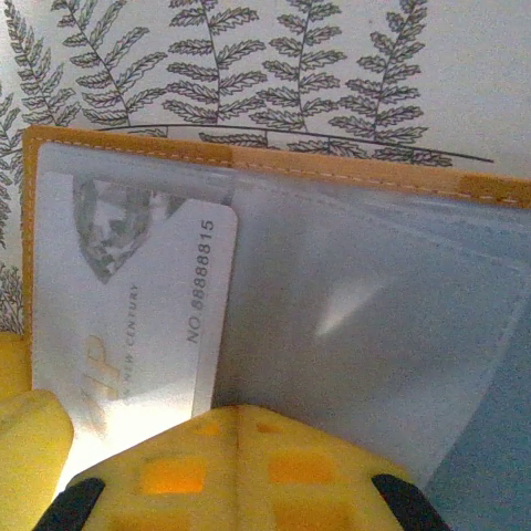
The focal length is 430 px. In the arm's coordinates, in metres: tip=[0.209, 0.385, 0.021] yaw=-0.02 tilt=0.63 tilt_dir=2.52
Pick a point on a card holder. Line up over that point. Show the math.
Card holder: pixel (388, 295)
Going straight down, the gripper lands at: (247, 420)
Error right in the picture ≈ 0.030 m
Error up in the picture ≈ 0.031 m
Picture right, in the arm's axes = (cos(yaw), sin(yaw)) = (cos(-0.02), sin(-0.02)) = (1.000, -0.020)
Picture up, in the arm's axes = (-sin(yaw), cos(yaw)) = (0.020, 1.000)
Move = error right × picture right + error up × picture up = 0.030 × (1.000, -0.020) + 0.031 × (0.020, 1.000) = (0.031, 0.030) m
Target = tip + move = (0.209, 0.385) + (0.031, 0.030) = (0.240, 0.415) m
Length of the move = √(0.031² + 0.030²) = 0.043 m
Lined up to begin with (within 0.02 m)? 0.043 ≥ 0.02, so no
